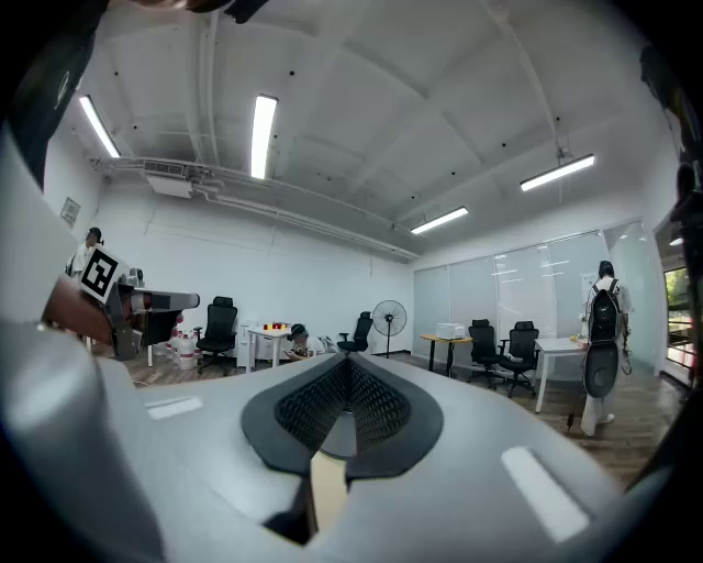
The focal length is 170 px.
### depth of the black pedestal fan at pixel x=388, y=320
3.67m

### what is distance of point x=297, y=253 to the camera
3.48m

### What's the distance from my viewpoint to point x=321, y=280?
3.65m

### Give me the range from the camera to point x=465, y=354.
3.01m

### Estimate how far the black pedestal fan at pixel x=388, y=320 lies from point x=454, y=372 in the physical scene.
1.79m

